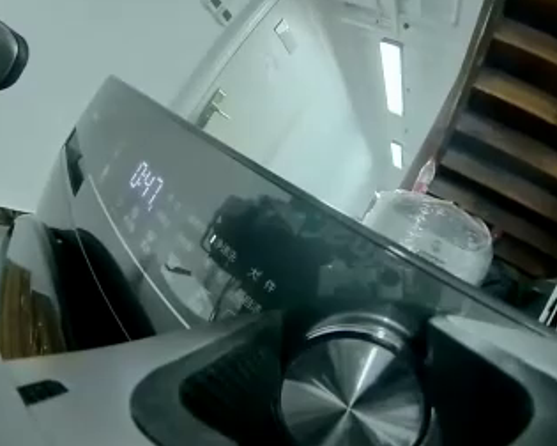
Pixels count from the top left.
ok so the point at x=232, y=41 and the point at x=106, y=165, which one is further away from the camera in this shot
the point at x=232, y=41
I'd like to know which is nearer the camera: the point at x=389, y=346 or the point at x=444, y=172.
the point at x=389, y=346
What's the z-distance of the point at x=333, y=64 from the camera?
2.29 metres
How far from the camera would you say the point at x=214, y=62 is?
1.49 metres
